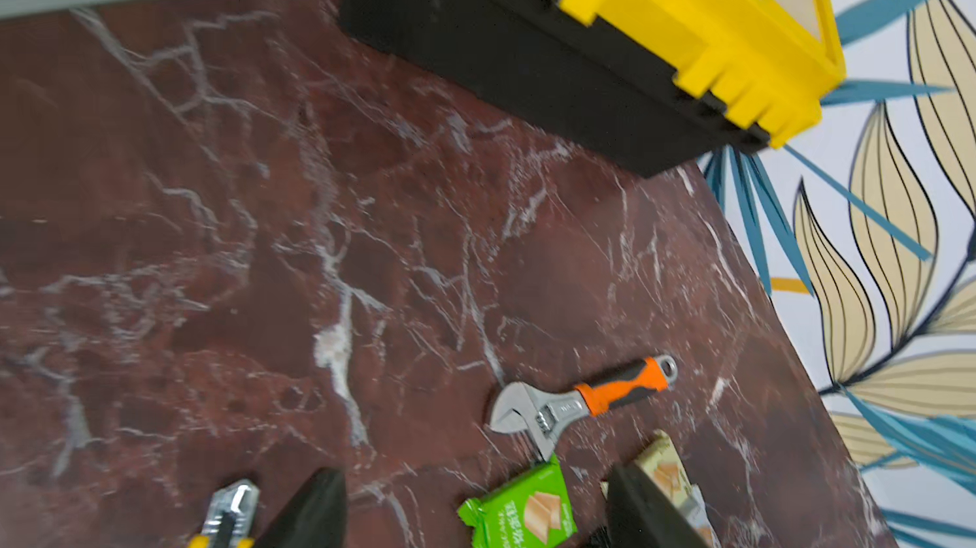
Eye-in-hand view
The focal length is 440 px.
Query: does the tool need to go right to center on the wrench at <582, 396>
Write 1 for yes and 0 for no.
Result: 1
Query: By how much should the gripper move forward to bring its tips level with the wrench at <582, 396>? Tell me briefly.
Result: Roughly 0.185 metres.
